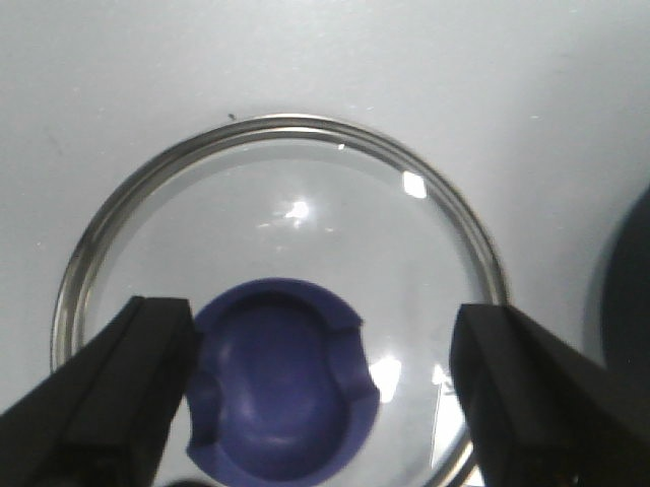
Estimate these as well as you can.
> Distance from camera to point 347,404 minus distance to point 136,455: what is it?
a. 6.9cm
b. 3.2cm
a. 6.9cm
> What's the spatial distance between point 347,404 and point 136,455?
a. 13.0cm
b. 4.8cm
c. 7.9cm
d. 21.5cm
c. 7.9cm
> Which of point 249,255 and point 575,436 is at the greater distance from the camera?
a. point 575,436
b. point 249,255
b. point 249,255
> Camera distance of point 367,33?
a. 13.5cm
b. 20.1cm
b. 20.1cm
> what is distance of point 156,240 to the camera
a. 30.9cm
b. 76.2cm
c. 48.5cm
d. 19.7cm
d. 19.7cm
